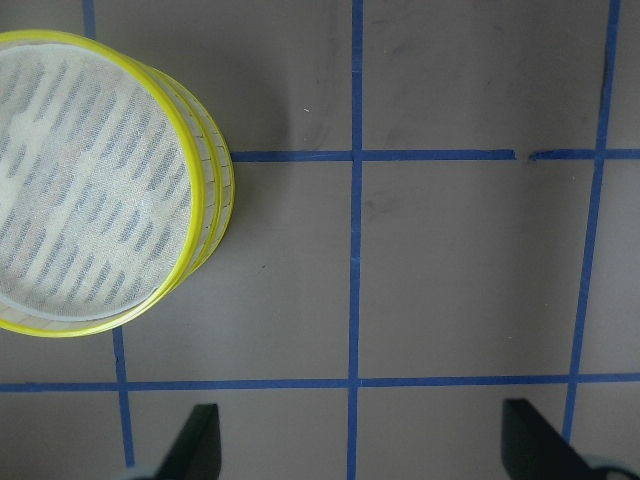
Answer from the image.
The surface at 44,27 lies at roughly 0.413m from the camera.
In camera coordinates, the surface at 253,94 has a depth of 0.428m.
Between the surface at 284,328 and the surface at 221,153, the one closer to the camera is the surface at 221,153.
The surface at 562,64 lies at roughly 0.428m from the camera.
The depth at the surface at 405,62 is 0.425m.
Straight-line distance, the surface at 562,64 to the surface at 253,94: 0.289m.
The surface at 551,240 sits 0.463m from the camera.
